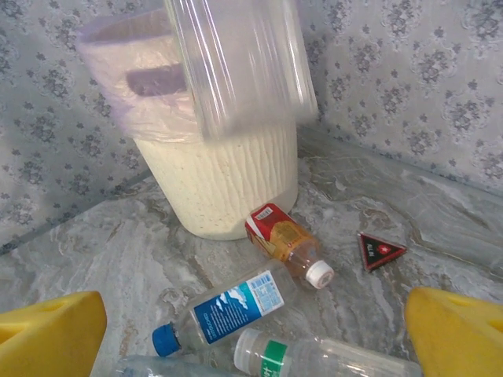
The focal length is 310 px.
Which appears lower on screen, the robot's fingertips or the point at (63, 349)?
The point at (63, 349).
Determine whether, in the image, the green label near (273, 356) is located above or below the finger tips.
Below.
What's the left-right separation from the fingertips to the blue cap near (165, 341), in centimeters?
Left 9.2 cm.
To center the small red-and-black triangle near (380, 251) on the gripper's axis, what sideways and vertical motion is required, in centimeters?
Right 16.6 cm and down 17.3 cm.
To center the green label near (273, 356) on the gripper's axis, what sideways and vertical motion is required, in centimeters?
Right 1.8 cm and down 19.0 cm.
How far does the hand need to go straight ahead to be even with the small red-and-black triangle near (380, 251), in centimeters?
Roughly 25.6 cm.
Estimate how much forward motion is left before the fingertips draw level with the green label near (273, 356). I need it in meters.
Roughly 0.120 m.
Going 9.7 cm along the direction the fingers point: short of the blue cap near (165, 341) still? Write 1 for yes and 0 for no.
1
